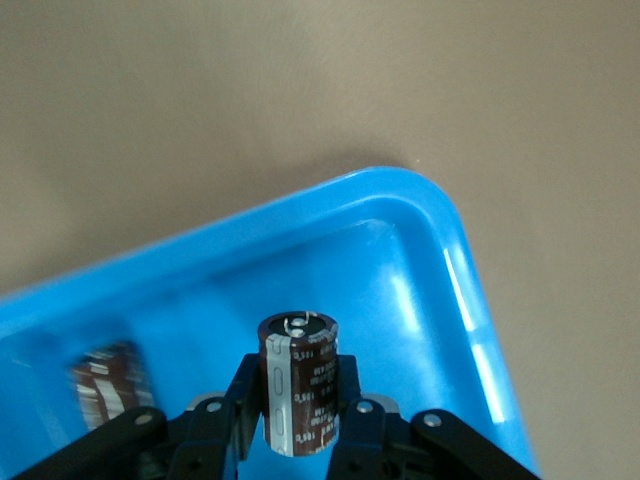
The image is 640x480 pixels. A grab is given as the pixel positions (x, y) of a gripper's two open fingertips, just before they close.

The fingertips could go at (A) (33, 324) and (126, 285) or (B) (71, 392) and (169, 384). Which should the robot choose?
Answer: B

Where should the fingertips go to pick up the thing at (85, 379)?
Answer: [[78, 431], [159, 321]]

